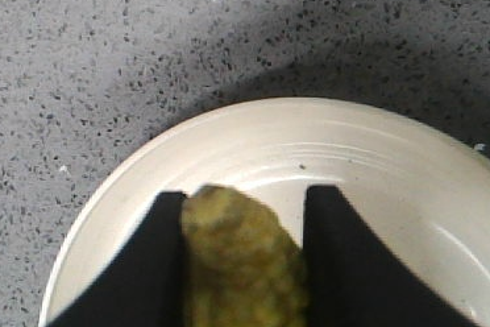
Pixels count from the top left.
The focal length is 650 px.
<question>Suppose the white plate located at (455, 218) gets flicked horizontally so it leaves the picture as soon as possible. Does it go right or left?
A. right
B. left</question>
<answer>A. right</answer>
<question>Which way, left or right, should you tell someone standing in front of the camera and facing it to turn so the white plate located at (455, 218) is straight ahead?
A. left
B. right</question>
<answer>A. left</answer>
